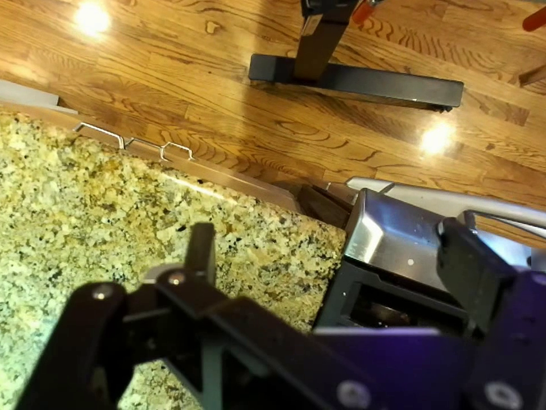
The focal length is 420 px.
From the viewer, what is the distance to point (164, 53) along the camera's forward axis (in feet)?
4.548

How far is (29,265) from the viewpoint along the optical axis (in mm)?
530

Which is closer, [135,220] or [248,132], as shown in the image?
[135,220]

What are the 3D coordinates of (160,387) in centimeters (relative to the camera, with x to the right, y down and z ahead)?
(-15.0, 24.4, 55.0)

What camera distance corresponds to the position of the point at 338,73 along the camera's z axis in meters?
1.328

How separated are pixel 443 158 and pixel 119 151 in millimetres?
1191

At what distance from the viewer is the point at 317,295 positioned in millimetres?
536

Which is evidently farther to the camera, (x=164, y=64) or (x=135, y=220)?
(x=164, y=64)

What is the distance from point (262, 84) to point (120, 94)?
486 millimetres

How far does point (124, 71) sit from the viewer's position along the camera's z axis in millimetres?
1392

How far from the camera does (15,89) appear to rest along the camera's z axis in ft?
4.296

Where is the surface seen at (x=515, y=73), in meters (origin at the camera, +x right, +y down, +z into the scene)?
(0.785, -0.426, 1.400)

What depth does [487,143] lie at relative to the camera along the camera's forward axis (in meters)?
1.427

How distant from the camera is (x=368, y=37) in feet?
4.539

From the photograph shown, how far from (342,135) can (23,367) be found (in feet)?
3.725

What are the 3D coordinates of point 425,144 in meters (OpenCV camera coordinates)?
(0.508, -0.202, 1.425)

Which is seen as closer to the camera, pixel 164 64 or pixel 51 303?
pixel 51 303

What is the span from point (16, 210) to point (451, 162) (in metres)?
1.308

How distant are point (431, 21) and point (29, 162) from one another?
1309 mm

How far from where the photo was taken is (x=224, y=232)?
0.526 meters

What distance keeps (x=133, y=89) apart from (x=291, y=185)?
0.629m
